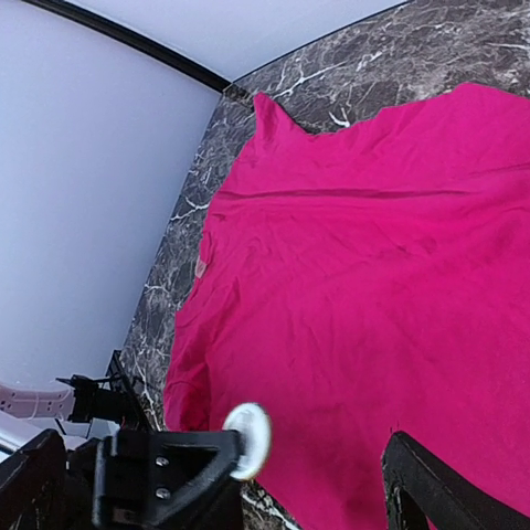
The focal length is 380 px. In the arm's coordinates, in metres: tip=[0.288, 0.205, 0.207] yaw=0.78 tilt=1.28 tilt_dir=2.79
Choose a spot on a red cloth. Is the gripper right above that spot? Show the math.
Red cloth: at (392, 284)
Where the gripper would land: (477, 445)
Gap right in the image ≈ -0.039 m
Gap up in the image ≈ 0.143 m
Image right, in the arm's axes = (cos(yaw), sin(yaw)) = (cos(0.78), sin(0.78)) = (0.711, 0.703)
Image up, in the arm's axes = (-sin(yaw), cos(yaw)) = (-0.703, 0.711)
Move = gap right · image right + gap up · image up = -0.039 · (0.711, 0.703) + 0.143 · (-0.703, 0.711) = (-0.128, 0.074) m
New position = tip + move = (0.288, 0.205) + (-0.128, 0.074) = (0.160, 0.279) m
Distance to move = √((-0.128)² + 0.074²) = 0.148 m
Lined up (within 0.02 m)? 0.148 ≥ 0.02, so no
